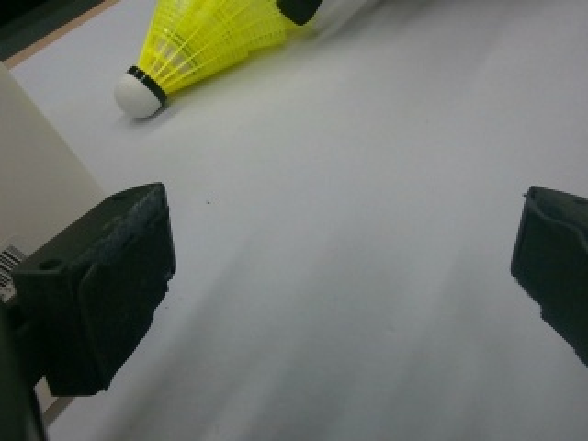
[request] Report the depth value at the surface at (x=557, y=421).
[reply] 10.4 cm
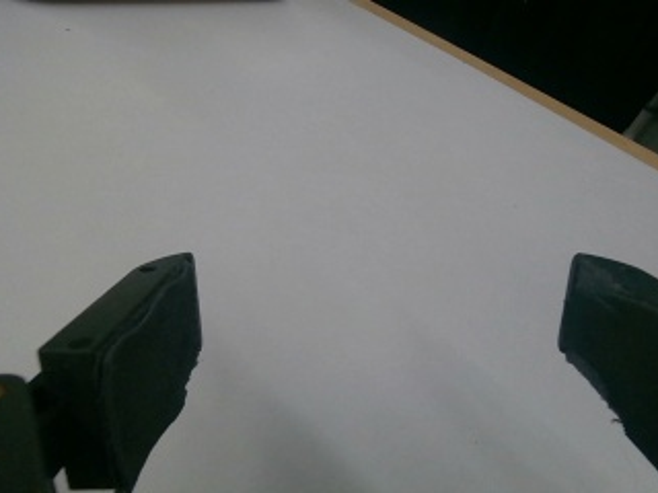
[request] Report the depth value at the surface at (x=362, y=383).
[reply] 15.0 cm
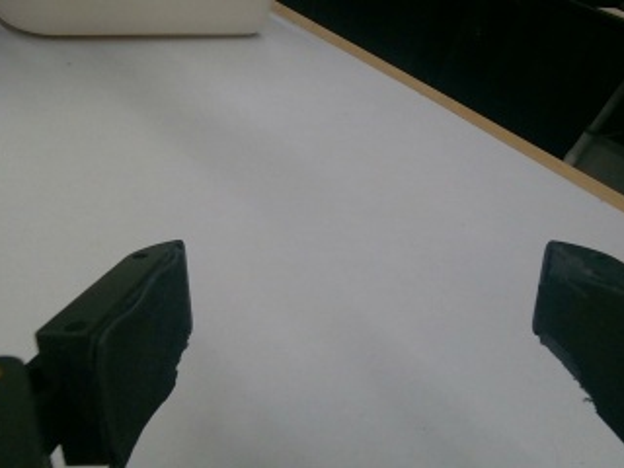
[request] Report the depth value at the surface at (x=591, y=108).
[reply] 138.8 cm
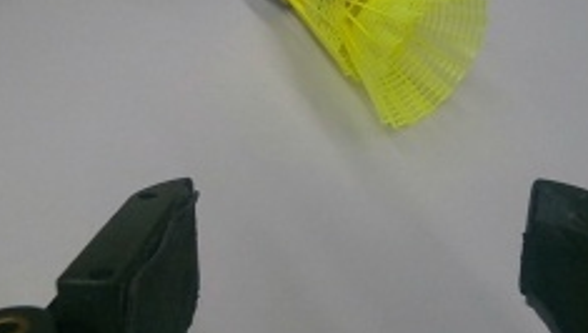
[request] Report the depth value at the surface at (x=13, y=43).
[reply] 25.3 cm
